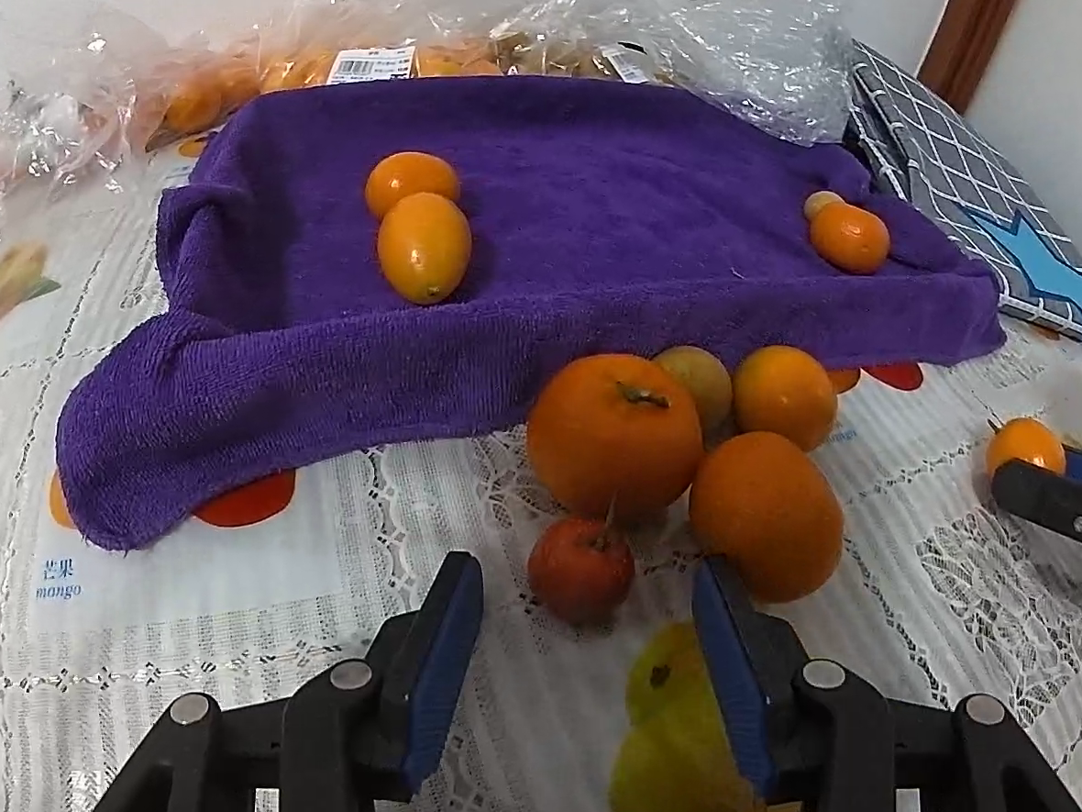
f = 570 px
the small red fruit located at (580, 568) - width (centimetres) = 2
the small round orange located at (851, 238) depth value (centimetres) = 23
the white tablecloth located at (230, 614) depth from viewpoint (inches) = 4
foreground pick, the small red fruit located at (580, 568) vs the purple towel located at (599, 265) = small red fruit
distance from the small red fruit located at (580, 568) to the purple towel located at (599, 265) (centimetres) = 13
